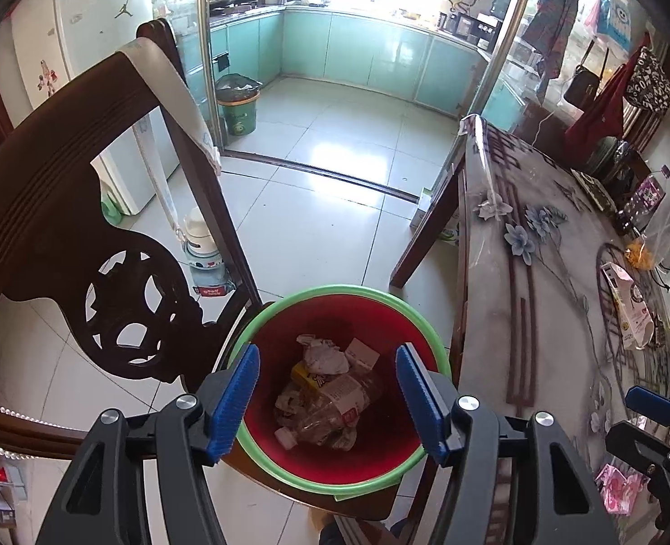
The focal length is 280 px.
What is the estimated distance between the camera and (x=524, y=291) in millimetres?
271

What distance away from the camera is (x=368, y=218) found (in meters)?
1.288

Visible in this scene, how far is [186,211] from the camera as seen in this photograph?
1.202 meters

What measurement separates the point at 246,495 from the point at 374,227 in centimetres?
120.8

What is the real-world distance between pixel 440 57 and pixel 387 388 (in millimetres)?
2403

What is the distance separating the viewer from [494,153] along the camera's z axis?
425mm

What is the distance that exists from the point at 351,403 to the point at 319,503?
0.793 feet

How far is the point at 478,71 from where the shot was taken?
1573mm

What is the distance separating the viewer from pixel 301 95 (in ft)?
6.359

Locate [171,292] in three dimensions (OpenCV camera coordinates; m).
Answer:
(-0.209, 0.025, 0.311)

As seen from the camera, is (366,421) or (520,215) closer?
(520,215)

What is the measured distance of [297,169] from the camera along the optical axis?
1.424 metres

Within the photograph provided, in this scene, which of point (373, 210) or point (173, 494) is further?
point (373, 210)

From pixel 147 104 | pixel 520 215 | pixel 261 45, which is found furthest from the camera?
pixel 261 45

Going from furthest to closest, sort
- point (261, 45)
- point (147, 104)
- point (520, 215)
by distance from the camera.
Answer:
point (261, 45) > point (520, 215) > point (147, 104)

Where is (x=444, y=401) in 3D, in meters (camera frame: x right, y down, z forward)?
(0.036, 0.042, 0.079)

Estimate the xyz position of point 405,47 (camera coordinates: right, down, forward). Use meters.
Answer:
(0.583, -1.837, 1.656)

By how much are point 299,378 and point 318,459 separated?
13.9 centimetres

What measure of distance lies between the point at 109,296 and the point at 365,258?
102.3cm

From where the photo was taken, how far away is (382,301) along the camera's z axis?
1.073 ft

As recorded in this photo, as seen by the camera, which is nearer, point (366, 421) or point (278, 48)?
point (366, 421)

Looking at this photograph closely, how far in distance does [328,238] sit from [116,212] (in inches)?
44.27

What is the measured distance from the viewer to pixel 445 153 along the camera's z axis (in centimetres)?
171.0
